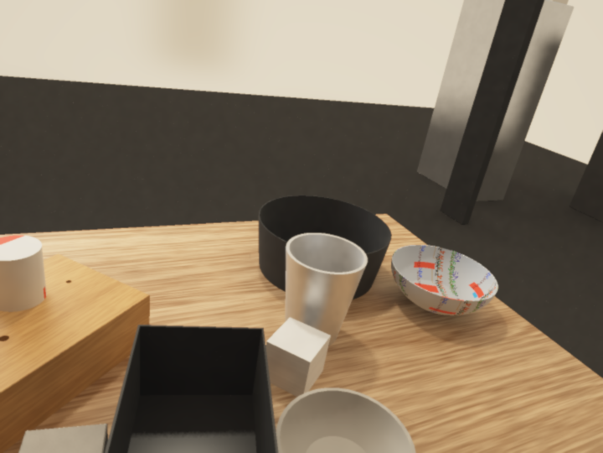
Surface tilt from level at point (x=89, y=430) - 0 deg
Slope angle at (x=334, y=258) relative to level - 83 deg
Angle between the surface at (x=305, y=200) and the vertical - 5 deg
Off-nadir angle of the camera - 65 deg
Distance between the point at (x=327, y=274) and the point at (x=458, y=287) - 263mm
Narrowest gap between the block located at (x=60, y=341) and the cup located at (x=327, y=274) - 130mm
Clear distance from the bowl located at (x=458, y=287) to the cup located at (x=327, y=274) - 83mm
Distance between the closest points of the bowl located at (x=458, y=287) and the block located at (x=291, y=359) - 146mm
